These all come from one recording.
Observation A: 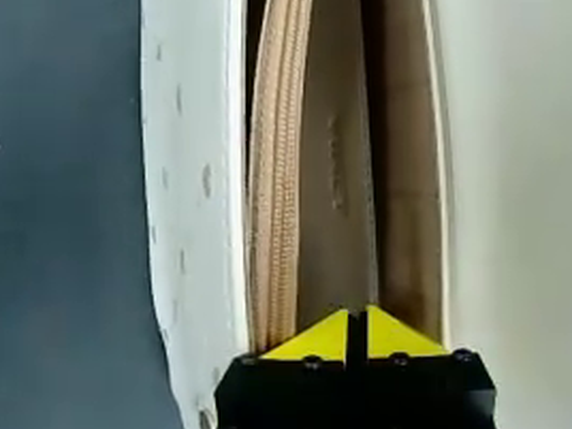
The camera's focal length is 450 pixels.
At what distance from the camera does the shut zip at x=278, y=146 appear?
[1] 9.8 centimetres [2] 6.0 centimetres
[1]
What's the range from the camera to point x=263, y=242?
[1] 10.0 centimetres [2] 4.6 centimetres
[1]
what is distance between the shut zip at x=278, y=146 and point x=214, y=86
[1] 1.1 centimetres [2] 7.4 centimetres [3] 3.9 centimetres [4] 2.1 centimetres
[4]
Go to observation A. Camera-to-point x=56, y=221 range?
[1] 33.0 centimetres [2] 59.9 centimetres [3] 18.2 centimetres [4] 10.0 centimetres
[3]
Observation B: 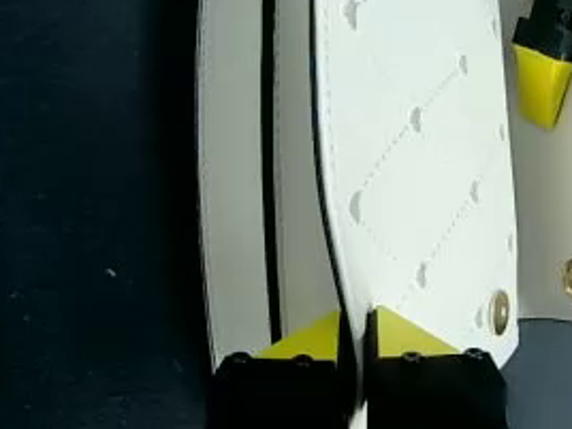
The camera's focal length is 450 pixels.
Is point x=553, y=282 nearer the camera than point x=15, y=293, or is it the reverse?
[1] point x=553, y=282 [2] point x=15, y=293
[2]
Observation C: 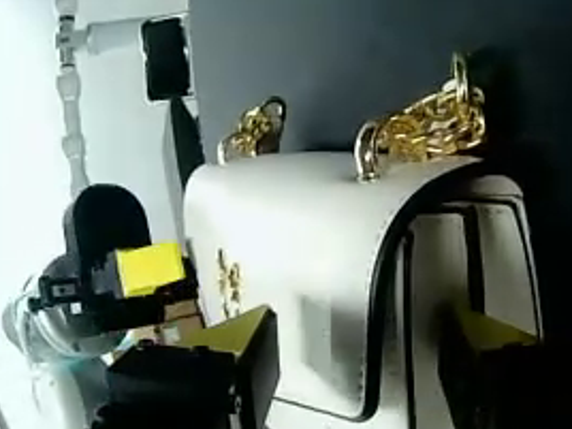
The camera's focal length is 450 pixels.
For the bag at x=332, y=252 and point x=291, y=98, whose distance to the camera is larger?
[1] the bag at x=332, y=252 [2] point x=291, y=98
[2]
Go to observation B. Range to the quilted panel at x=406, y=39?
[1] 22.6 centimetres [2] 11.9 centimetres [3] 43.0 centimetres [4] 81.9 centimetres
[2]
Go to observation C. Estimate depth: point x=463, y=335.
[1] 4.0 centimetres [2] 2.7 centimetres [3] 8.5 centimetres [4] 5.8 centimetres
[3]
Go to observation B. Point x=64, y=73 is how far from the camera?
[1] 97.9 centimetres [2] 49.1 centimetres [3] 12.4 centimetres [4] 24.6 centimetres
[3]
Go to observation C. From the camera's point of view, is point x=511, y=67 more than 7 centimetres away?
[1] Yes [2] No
[1]
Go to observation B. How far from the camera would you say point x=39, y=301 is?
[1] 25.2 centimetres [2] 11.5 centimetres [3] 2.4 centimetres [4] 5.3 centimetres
[2]
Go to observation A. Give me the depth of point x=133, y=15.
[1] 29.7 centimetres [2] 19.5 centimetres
[2]
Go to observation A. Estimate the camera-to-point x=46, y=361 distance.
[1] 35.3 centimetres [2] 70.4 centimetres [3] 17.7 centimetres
[3]
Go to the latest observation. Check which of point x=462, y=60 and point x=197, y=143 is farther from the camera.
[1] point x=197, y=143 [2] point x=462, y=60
[1]
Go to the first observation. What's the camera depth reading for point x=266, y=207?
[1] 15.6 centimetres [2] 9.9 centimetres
[2]
